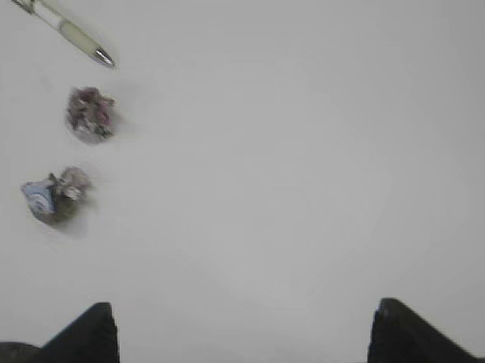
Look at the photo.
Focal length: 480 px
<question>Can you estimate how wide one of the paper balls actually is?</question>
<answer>I'd put it at 1.5 inches.</answer>
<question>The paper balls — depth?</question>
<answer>The paper balls sit about 12.6 inches away.</answer>
